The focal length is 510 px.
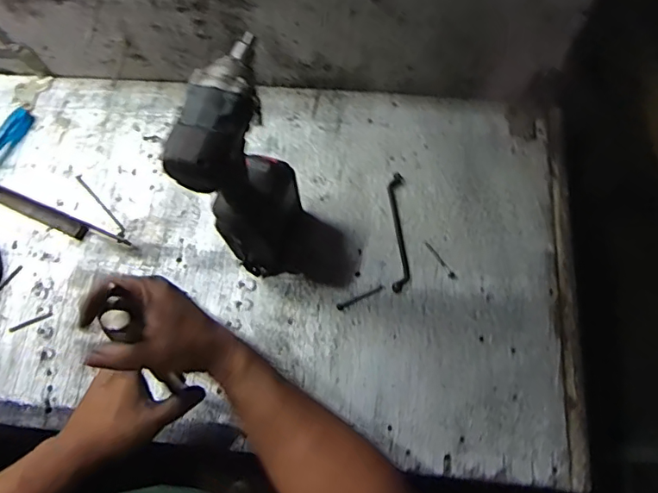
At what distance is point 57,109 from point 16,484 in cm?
65.2

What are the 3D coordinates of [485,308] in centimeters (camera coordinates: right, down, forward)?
(22.1, 8.7, 71.7)

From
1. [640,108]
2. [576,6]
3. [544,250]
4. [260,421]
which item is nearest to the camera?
[260,421]

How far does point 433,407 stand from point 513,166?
388 mm

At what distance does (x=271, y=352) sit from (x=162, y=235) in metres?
0.254

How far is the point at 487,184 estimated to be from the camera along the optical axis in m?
0.768

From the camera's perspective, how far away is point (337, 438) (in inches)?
18.24

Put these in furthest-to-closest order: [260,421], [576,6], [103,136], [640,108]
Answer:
[640,108] → [103,136] → [576,6] → [260,421]

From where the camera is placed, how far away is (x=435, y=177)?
0.789 metres

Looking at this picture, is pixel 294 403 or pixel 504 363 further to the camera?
pixel 504 363

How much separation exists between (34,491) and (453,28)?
0.749 meters

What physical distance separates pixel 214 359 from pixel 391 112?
1.802ft

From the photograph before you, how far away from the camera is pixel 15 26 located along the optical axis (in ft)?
2.644

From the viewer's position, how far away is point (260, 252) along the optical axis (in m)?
0.706

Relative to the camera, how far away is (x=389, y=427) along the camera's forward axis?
2.188ft

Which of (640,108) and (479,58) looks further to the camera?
(640,108)

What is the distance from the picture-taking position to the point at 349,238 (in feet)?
2.515

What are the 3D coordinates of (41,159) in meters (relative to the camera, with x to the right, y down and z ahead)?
(-0.485, -0.148, 0.855)

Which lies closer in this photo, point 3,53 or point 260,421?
point 260,421

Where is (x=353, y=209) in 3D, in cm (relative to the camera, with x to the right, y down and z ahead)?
(3.7, -5.7, 78.2)

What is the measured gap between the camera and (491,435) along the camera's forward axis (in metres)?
0.661

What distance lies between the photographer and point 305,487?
1.481ft

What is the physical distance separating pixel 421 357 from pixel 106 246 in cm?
50.3
